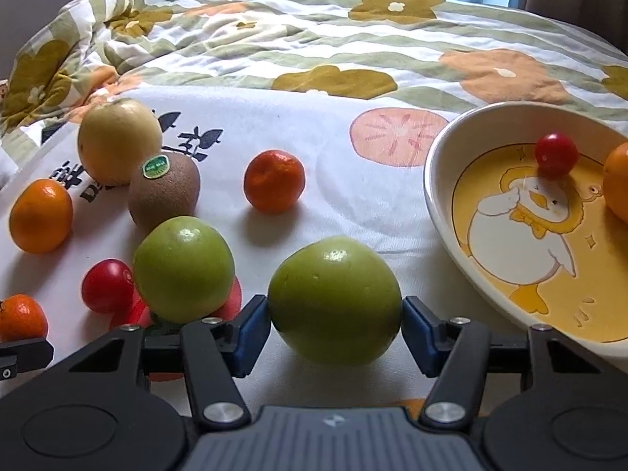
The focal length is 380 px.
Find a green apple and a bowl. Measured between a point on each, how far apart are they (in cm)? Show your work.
Green apple: at (334, 296), depth ≈ 12.0 cm
Bowl: at (543, 248), depth ≈ 19.6 cm
Gap across the image ≈ 12.2 cm
Depth gap = 19.6 - 12.0 = 7.6 cm
Straight-line distance = √(gap across the image² + depth gap²) = √(12.2² + 7.6²) = 14.4 cm
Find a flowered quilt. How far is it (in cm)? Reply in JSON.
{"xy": [424, 51], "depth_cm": 78.8}
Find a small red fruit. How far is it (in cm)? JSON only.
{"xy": [106, 289], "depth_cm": 18.2}
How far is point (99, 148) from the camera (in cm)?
24.0
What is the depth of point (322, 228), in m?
0.228
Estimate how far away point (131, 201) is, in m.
0.220
